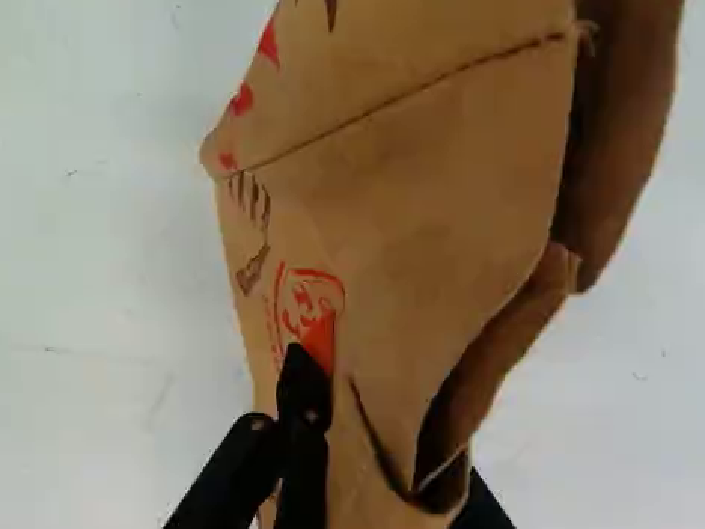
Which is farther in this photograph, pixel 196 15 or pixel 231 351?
pixel 231 351

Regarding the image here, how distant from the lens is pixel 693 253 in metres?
0.39

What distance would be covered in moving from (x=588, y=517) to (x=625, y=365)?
0.23 m

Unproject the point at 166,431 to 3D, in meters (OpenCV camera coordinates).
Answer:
(-0.232, 0.208, 0.433)

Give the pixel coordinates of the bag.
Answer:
[431, 187]

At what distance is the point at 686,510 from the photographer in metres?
0.49

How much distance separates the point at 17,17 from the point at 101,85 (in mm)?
91

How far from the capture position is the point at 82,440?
1.425 ft

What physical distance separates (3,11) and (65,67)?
7.0cm

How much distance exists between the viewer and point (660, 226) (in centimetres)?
37.9

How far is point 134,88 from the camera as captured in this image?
1.081 ft

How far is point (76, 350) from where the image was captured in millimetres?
401

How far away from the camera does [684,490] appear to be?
0.48m

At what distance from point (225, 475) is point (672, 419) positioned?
563 mm

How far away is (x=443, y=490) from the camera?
98 mm

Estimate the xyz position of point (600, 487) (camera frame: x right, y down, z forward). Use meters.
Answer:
(0.323, 0.292, 0.472)

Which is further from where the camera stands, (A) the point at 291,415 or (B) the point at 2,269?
(B) the point at 2,269

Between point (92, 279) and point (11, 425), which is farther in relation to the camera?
point (11, 425)
